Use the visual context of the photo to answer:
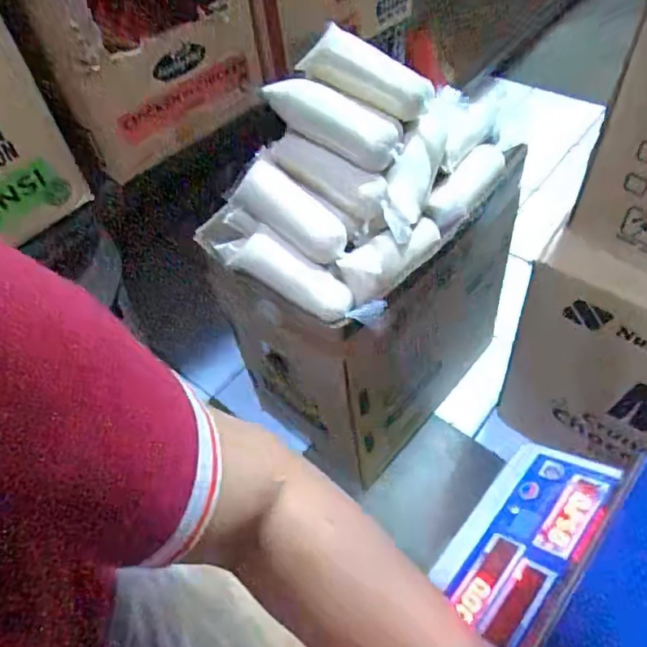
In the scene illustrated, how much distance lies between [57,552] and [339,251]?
0.359 meters

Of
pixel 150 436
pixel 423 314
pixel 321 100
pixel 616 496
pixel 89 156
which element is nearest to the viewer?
pixel 150 436

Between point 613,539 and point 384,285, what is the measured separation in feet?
0.957

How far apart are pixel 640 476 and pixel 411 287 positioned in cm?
28.4

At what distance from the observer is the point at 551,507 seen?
0.479 meters

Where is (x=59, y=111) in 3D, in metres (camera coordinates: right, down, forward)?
(-0.270, -0.217, 0.571)

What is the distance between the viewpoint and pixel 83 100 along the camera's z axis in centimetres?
57.7

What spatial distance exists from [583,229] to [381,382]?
300 millimetres

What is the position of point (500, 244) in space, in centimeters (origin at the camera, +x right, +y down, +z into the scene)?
(26.3, -11.8, 81.6)

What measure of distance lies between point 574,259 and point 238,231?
0.381 m

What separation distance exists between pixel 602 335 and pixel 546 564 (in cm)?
30.0

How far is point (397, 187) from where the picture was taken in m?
0.553

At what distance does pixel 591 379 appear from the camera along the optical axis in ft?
2.275

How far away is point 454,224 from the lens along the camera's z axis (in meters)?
0.618

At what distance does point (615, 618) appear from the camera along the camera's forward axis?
393mm

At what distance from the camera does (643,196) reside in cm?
53.0

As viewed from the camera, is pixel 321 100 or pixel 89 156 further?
pixel 89 156

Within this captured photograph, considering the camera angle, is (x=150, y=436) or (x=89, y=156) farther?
(x=89, y=156)

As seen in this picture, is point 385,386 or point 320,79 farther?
point 385,386

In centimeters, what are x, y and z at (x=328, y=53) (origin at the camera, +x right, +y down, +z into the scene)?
(0.5, -27.2, 54.8)

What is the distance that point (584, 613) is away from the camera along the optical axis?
0.398m

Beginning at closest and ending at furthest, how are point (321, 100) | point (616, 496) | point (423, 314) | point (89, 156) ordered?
point (616, 496), point (321, 100), point (89, 156), point (423, 314)

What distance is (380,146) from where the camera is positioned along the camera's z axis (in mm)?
536
